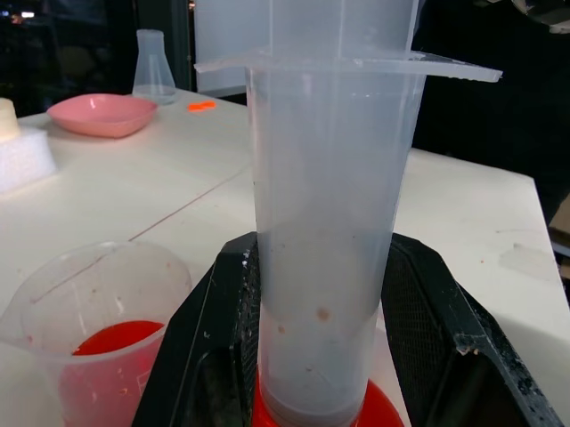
Input: Depth check: which is nearer the camera, point <378, 42> or point <521, 252>? Use a full sentence.
Output: Between point <378, 42> and point <521, 252>, the one that comes first in depth is point <378, 42>.
Input: Tell me the distance between the camera and point <317, 308>. Roughly is fine. Use a full sentence.
Output: Point <317, 308> appears at a camera distance of 83 millimetres.
Input: Estimate depth: the smaller cup at <99, 342>. Roughly is fine. Use a full sentence.
Output: The camera is separated from the smaller cup at <99, 342> by 194 millimetres.
